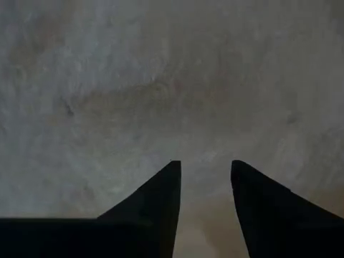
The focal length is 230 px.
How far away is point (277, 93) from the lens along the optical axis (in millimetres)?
132

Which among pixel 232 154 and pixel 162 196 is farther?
pixel 232 154

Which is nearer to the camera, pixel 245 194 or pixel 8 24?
pixel 245 194

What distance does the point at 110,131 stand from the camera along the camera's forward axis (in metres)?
0.14

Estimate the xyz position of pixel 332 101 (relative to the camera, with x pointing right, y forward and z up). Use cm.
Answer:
(9.7, 13.4, 1.6)

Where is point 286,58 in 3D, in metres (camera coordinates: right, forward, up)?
(0.065, 0.127, 0.040)

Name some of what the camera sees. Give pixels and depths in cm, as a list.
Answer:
- bubble wrap (168, 85): 13.0 cm

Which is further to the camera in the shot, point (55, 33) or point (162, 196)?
point (55, 33)

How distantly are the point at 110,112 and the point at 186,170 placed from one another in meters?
0.06

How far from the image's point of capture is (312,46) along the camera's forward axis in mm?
125

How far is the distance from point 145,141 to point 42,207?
78mm

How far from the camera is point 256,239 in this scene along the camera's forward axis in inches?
2.90

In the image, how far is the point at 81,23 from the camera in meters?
0.12

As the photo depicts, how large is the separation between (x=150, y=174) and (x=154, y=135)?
0.081 feet

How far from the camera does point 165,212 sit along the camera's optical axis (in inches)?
2.36

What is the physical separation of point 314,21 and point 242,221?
4.44 inches

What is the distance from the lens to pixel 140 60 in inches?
4.95

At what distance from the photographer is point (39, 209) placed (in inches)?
5.86
